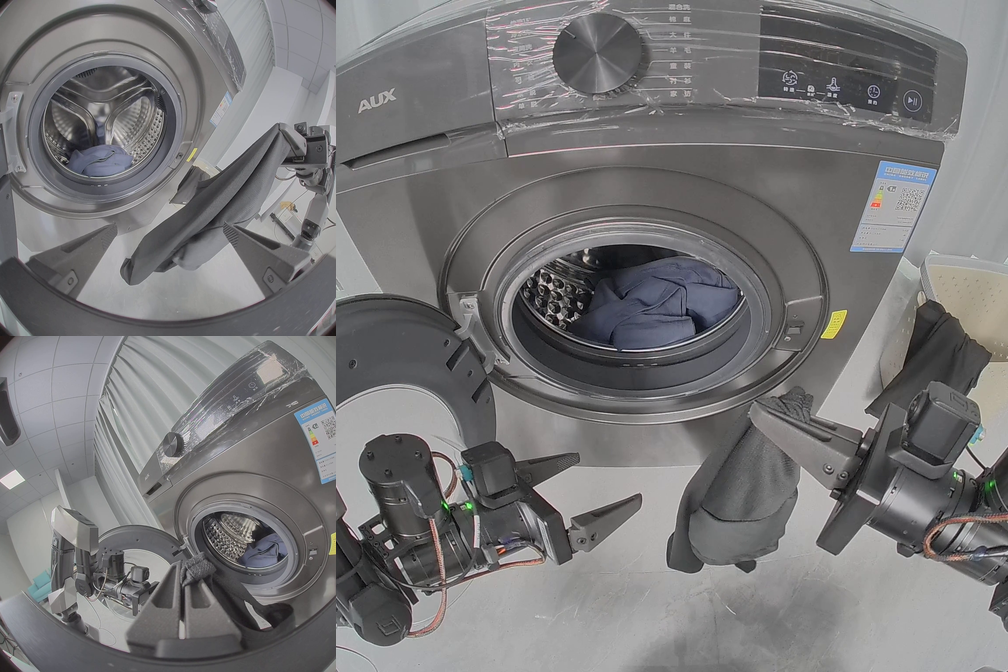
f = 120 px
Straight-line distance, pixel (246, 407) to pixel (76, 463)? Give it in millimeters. It's about 3937 mm.
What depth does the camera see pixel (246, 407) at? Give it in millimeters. Maybe 111 mm.
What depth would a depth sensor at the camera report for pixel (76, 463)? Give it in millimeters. Around 2728 mm.
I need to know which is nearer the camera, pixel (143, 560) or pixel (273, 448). Pixel (273, 448), by the look of it.
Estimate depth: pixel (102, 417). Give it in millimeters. Roughly 1425 mm from the viewpoint.
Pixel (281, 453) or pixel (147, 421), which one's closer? Pixel (281, 453), it seems.
